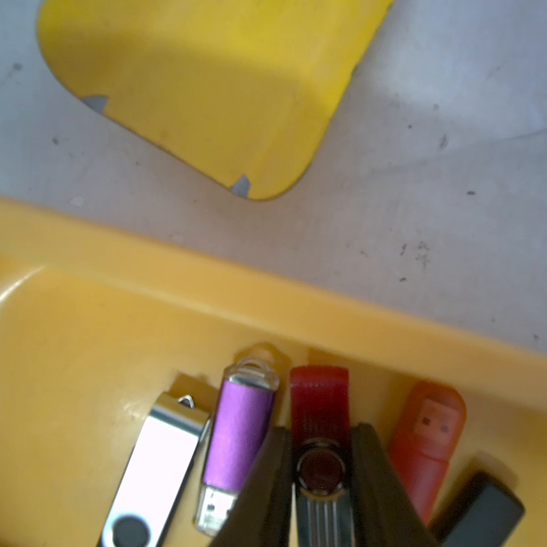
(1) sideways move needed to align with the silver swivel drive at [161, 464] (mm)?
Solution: Close to 51 millimetres left.
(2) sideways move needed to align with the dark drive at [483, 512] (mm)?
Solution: Close to 52 millimetres right.
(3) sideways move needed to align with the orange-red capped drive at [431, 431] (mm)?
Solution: Close to 34 millimetres right.
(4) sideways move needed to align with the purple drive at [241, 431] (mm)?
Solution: Close to 25 millimetres left.
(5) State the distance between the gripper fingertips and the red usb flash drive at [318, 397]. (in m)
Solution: approx 0.020 metres
